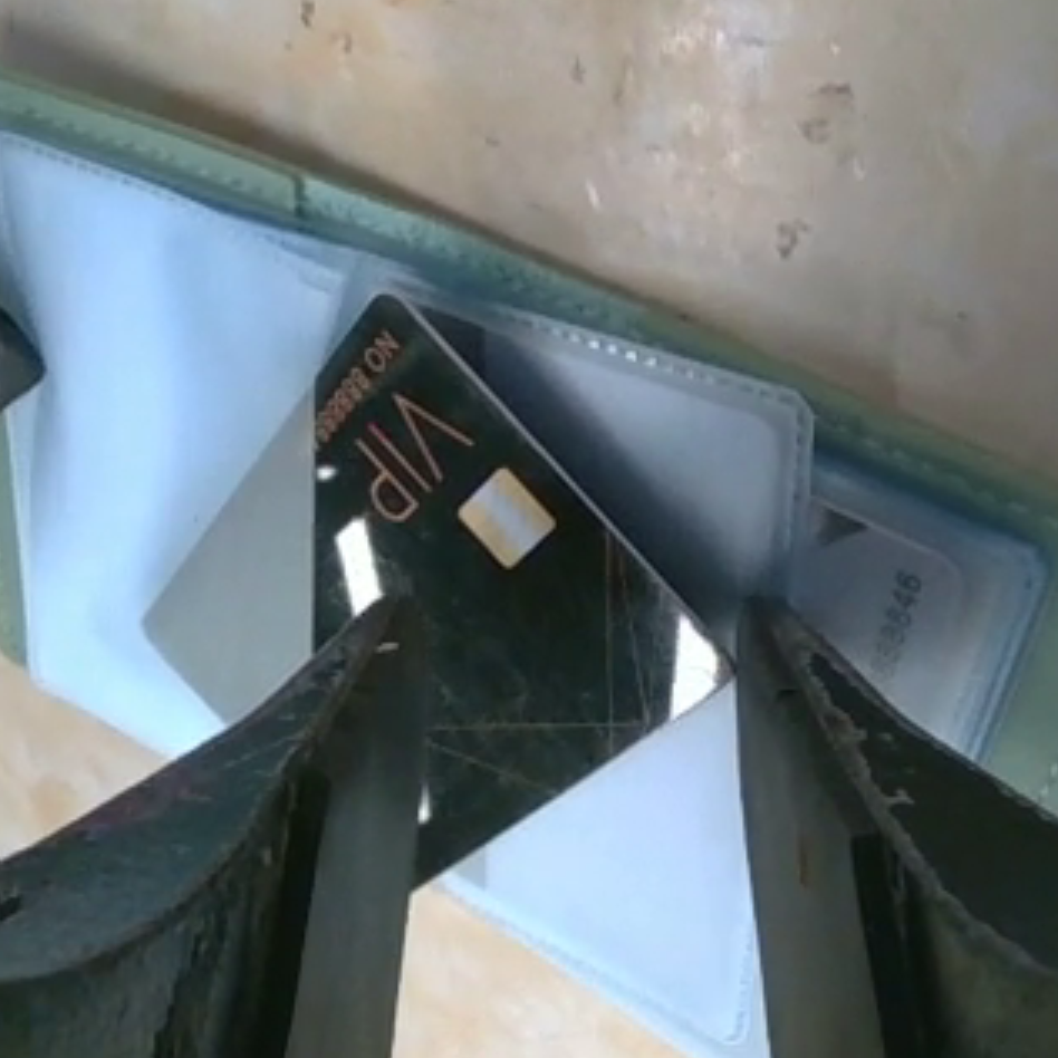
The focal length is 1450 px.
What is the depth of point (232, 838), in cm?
8.4
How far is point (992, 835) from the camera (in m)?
0.09
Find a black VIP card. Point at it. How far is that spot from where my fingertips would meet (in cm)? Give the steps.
Where the fingertips would meet: at (581, 625), depth ≈ 14.9 cm
Black VIP card: at (574, 657), depth ≈ 15.9 cm
Ahead = object depth − fingertip depth = 15.9 − 14.9 = 1.0 cm
Right of the fingertips ≈ -0.1 cm
Down from the fingertips ≈ 0.5 cm
Distance = √(ahead² + right² + down²) = √(1.0² + (-0.1)² + 0.5²) = 1.1 cm
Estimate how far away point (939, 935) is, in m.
0.07
